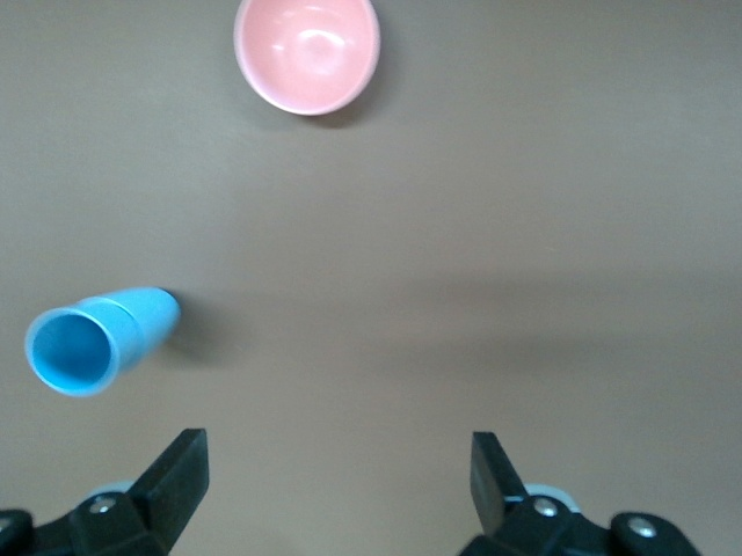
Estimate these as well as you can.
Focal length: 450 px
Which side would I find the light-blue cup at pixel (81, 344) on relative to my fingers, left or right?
In this image, the light-blue cup at pixel (81, 344) sits on the gripper's left.
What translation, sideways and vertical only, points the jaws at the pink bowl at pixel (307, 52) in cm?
Depth aside, aligning with the pink bowl at pixel (307, 52) needs a move of 6 cm to the left and 26 cm up.
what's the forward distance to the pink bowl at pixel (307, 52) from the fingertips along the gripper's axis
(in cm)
The fingertips would draw level with the pink bowl at pixel (307, 52) after a forward move of 34 cm.
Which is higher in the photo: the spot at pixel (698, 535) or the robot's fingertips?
In the photo, the robot's fingertips appear higher than the spot at pixel (698, 535).
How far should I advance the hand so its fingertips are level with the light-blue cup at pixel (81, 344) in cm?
Moving straight along its axis, the tool tip reaches the level of the light-blue cup at pixel (81, 344) after 29 cm.
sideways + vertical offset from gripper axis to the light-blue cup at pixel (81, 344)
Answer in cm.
To line the gripper up with the light-blue cup at pixel (81, 344) in its own frame, it should move 29 cm to the left and 4 cm down.
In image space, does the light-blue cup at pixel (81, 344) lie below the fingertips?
No.
